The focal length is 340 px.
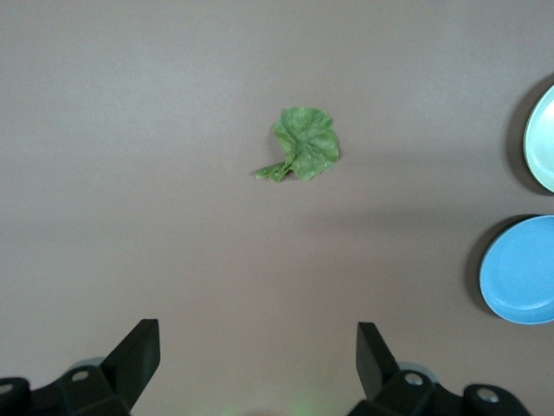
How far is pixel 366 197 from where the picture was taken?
0.552 m

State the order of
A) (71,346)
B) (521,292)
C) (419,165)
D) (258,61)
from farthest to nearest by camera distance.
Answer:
(71,346), (521,292), (419,165), (258,61)

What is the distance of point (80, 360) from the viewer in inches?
24.76

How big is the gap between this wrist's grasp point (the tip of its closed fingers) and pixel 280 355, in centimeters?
50.3

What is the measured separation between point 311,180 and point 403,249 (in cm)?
19.9

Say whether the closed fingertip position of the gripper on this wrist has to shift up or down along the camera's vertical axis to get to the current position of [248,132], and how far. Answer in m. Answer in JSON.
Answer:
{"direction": "up", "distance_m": 0.188}

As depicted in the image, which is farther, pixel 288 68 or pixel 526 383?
pixel 526 383

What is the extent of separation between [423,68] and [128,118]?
461mm

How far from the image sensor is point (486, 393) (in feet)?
0.311

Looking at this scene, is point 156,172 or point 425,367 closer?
point 156,172

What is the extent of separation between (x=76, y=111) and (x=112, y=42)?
0.397 feet

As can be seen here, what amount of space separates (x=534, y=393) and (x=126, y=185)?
0.842m

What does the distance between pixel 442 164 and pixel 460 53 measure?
16.6 cm

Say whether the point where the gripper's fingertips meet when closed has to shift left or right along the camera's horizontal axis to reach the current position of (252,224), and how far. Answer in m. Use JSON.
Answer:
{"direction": "left", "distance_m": 0.036}

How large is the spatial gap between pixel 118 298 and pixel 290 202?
35.4 cm

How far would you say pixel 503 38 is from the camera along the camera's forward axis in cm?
49.4

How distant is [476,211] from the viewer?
0.557 meters

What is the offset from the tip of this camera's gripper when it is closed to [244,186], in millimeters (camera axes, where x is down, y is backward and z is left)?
(-103, -385, 47)

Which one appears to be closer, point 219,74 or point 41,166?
point 219,74

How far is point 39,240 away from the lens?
573mm

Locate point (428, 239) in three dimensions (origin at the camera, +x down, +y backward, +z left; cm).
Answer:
(4.7, -56.9, -25.2)

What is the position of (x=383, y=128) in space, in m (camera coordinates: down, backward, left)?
(-0.130, -0.526, -0.164)

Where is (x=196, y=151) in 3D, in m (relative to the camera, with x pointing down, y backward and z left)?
(-0.097, -0.536, 0.132)

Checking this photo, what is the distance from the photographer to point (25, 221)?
0.565 metres

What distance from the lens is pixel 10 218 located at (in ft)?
1.851

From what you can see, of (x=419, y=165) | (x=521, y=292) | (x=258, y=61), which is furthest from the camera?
(x=521, y=292)

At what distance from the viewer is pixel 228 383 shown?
2.094 ft
